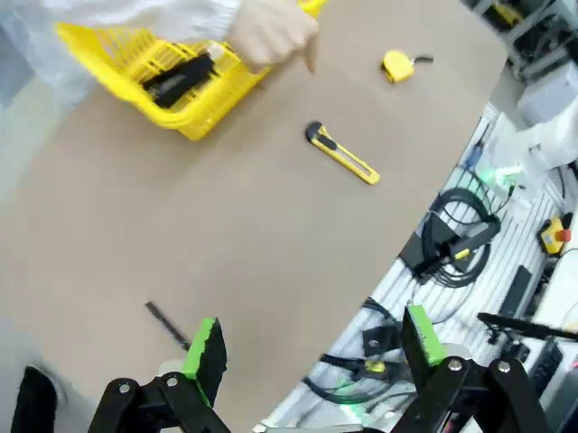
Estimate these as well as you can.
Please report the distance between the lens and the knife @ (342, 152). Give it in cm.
approx. 52.1 cm
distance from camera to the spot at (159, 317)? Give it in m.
approx. 0.458 m
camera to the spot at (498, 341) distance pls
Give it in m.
approx. 0.644 m
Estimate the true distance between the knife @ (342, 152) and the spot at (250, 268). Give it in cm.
approx. 23.6 cm
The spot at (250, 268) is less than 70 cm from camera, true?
yes
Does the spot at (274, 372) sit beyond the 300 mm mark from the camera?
yes
